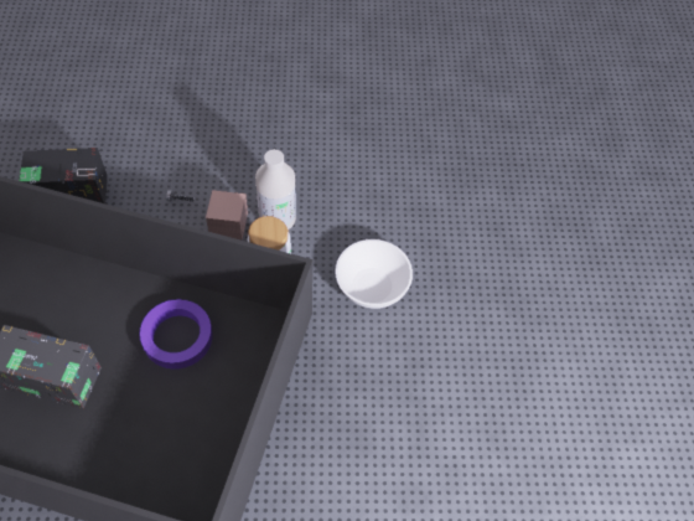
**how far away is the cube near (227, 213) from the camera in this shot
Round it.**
4 ft from the camera.

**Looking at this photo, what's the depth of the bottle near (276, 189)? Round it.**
That's 4 ft.

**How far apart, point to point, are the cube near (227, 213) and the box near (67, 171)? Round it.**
They're about 1 ft apart.

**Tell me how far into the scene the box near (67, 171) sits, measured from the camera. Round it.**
The camera is 4 ft from the box near (67, 171).

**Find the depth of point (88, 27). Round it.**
The camera is 5 ft from point (88, 27).

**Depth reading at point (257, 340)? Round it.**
4 ft or so.

